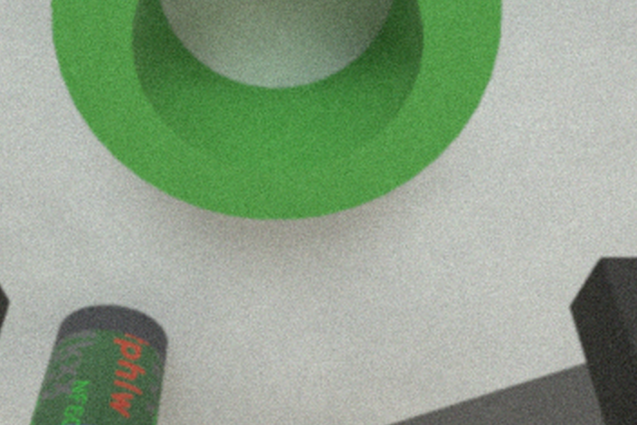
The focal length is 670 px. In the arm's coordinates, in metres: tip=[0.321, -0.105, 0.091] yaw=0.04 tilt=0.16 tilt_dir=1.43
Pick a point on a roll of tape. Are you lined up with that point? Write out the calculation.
Roll of tape: pixel (275, 129)
Going straight down, the gripper lands at: (280, 1)
Offset right in the image: about -0.002 m
Offset up in the image: about -0.032 m
Image right, in the arm's axes = (cos(yaw), sin(yaw)) = (cos(0.04), sin(0.04)) = (0.999, 0.040)
Image up, in the arm's axes = (-sin(yaw), cos(yaw)) = (-0.040, 0.999)
Move = offset right * image right + offset up * image up = -0.002 * (0.999, 0.040) + (-0.032) * (-0.040, 0.999) = (-0.001, -0.032) m
Target = tip + move = (0.321, -0.105) + (-0.001, -0.032) = (0.320, -0.137) m
Distance to move = sqrt((-0.001)^2 + (-0.032)^2) = 0.032 m
Lined up (within 0.02 m)? 0.032 >= 0.02, so no
